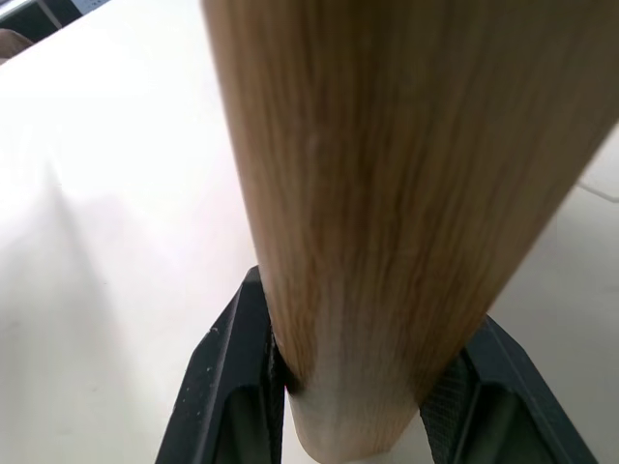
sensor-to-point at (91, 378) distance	14.6 cm.
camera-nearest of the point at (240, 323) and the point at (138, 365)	The point at (240, 323).
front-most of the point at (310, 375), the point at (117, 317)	The point at (310, 375).
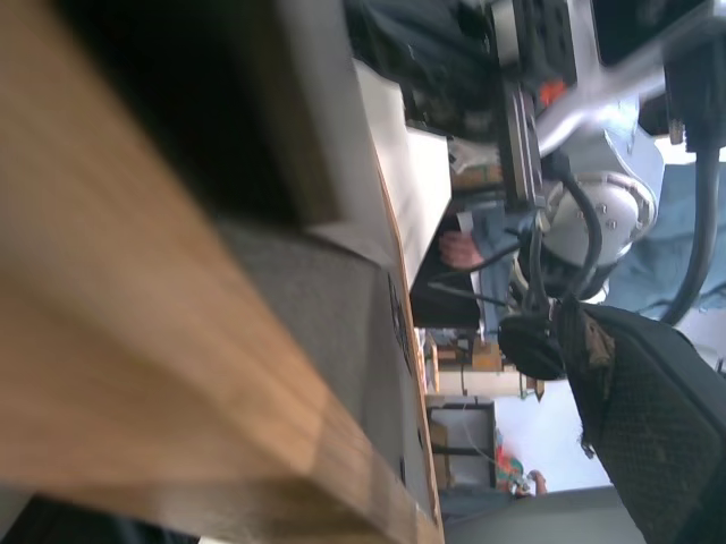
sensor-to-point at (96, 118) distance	4.1 cm.
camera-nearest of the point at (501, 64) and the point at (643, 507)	The point at (643, 507).
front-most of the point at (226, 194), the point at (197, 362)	The point at (197, 362).
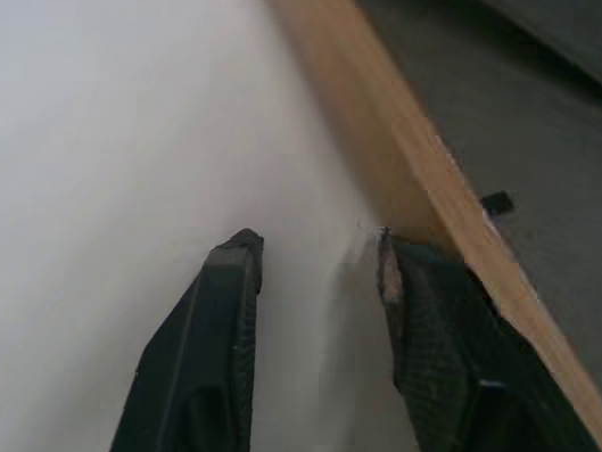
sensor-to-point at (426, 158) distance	9.4 cm.
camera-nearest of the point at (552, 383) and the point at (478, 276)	The point at (552, 383).
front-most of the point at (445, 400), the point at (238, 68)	The point at (445, 400).
